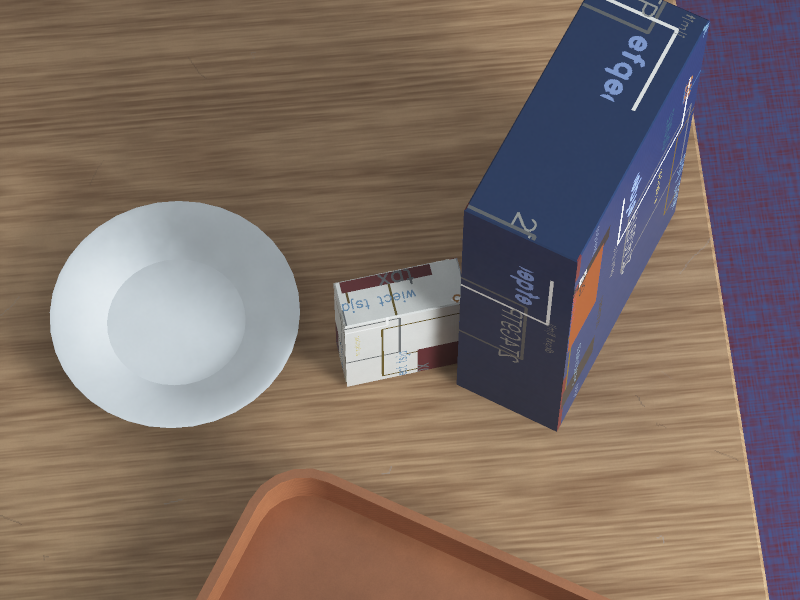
Estimate the camera's range to the box at (576, 203). Measure in cm. Format: JSON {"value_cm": 150}
Does the gap between the lens and the surface at (518, 175) exceed 100 cm? Format: JSON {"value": true}
depth from camera for the surface at (742, 564)
Measure in cm. Format: JSON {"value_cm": 166}
